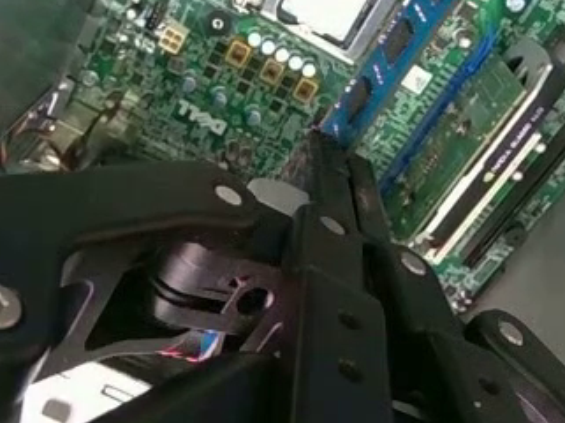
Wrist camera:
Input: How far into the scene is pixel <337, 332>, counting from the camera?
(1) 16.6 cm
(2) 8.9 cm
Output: 2
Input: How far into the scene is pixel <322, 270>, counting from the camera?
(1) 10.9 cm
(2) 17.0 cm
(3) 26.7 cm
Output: 1
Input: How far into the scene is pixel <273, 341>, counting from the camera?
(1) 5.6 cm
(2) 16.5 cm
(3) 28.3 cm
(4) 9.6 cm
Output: 4
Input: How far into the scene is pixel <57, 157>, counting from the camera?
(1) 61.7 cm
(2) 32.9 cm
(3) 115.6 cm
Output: 2
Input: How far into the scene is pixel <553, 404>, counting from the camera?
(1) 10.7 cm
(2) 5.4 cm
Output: 1
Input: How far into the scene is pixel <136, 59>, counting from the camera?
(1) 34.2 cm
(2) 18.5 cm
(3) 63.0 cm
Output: 1
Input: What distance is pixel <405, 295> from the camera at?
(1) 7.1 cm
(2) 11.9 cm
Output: 2
